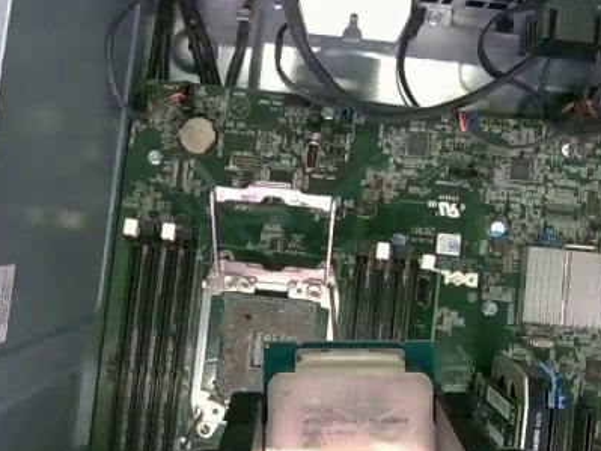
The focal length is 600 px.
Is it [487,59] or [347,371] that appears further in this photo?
[487,59]

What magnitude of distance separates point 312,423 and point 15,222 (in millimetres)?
147

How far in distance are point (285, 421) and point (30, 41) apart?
159mm

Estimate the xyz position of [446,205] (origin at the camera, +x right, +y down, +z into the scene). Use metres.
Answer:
(0.081, -0.011, 0.330)

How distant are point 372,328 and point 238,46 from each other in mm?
180

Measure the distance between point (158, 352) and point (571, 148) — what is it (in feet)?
0.836

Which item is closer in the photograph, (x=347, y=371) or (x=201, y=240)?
(x=347, y=371)

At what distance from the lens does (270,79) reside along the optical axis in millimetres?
349

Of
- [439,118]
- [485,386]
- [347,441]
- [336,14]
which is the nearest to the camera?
[347,441]

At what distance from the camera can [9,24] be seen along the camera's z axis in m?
0.192

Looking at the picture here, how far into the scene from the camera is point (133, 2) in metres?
0.307

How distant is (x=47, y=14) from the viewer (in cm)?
22.5

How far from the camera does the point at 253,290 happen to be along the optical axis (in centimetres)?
33.2

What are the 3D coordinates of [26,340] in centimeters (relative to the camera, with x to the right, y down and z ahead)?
(-11.4, 4.7, 25.5)

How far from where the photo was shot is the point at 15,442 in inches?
10.28

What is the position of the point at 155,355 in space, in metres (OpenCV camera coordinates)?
(-0.079, 0.070, 0.334)

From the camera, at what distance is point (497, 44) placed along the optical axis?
0.341m

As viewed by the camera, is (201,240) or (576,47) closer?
(576,47)

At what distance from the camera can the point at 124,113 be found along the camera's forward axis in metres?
0.331

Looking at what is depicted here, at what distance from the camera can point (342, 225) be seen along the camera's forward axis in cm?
33.3

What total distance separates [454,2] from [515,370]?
0.658ft

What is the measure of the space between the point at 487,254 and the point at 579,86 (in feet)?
0.349

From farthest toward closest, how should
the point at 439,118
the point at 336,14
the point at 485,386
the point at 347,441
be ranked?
the point at 439,118 → the point at 485,386 → the point at 336,14 → the point at 347,441
